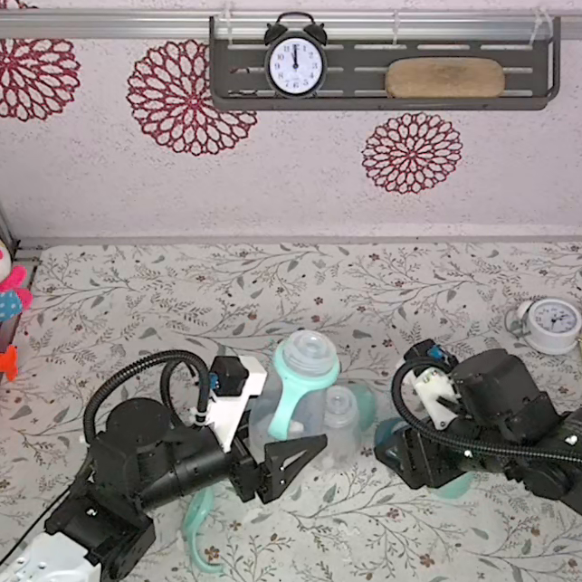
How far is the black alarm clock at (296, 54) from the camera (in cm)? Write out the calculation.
Opposite edges: (296, 9), (296, 98)
True span ≈ 12.4 cm
Apparent span = 98 − 9 = 89 px
Focal length ≈ 670 px
Distance from the camera = focal length × true span ÷ apparent span = 670 × 12.4 ÷ 89 = 93.3 cm
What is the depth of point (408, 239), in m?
1.27
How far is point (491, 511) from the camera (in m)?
0.92
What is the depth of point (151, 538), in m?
0.63
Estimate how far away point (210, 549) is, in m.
0.88
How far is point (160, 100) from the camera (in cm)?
105.9
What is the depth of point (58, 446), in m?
0.98
